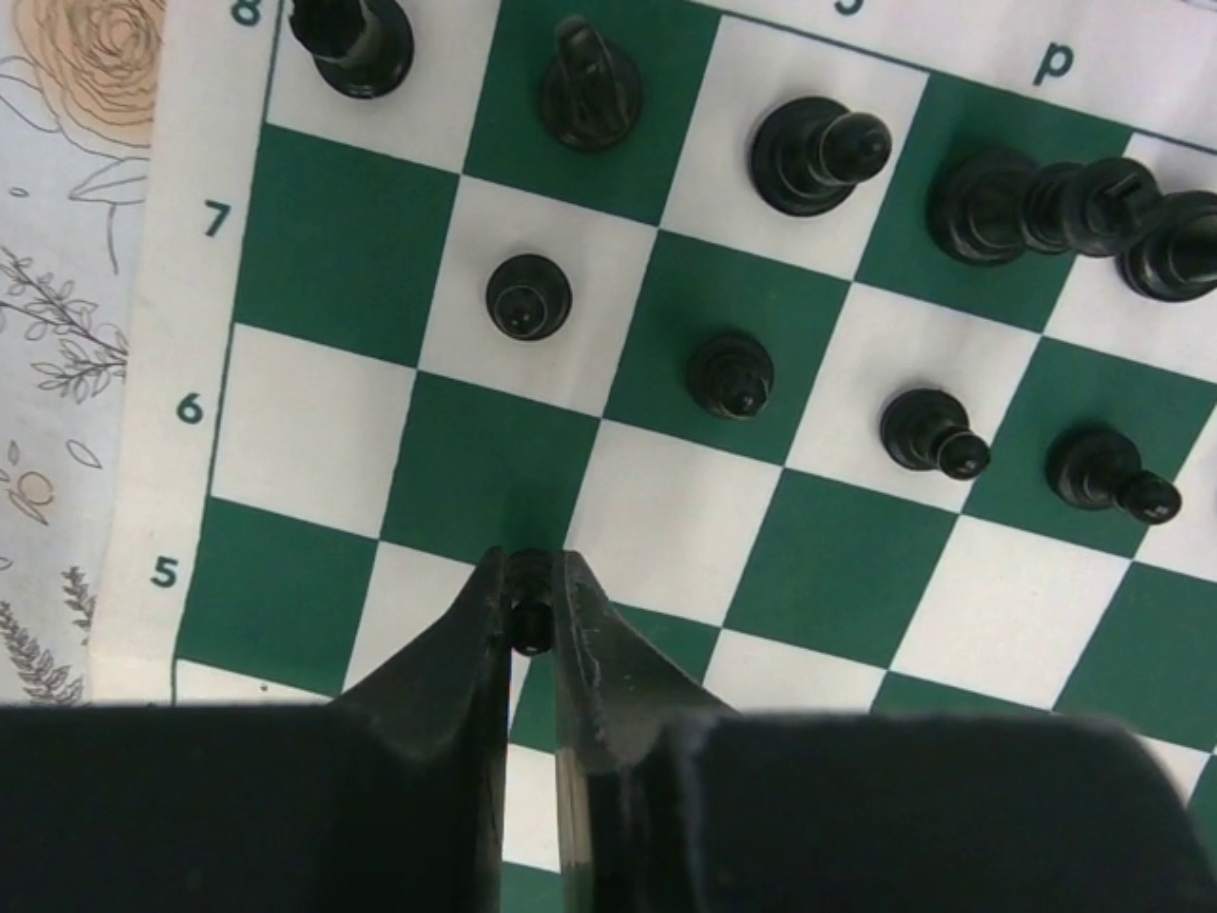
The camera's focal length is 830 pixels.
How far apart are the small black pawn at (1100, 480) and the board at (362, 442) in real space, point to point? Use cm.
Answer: 14.0 cm.
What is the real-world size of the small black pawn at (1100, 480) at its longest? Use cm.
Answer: 2.2 cm.
